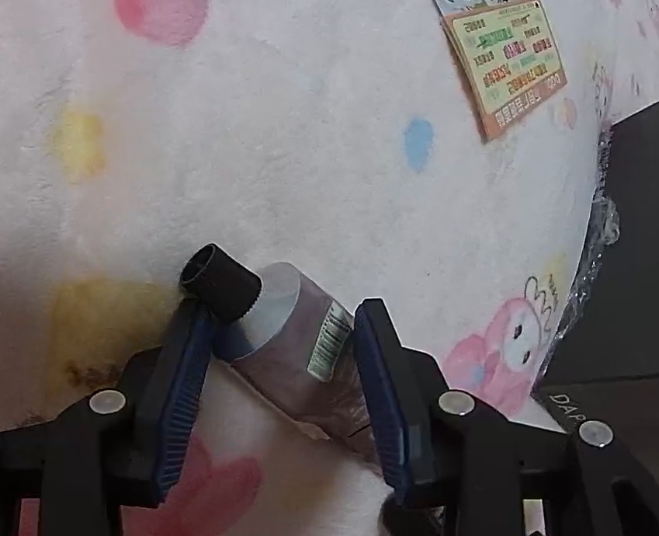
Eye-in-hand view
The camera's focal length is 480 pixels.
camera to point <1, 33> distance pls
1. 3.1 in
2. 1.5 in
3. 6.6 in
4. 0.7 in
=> 1
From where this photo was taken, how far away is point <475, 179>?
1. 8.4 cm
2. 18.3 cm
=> 2
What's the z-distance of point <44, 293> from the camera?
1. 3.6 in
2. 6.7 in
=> 1
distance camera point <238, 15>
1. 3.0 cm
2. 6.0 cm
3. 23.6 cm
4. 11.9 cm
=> 4
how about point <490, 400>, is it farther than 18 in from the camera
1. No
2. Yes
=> 1
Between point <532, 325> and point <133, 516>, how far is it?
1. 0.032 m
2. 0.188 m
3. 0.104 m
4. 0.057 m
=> 2
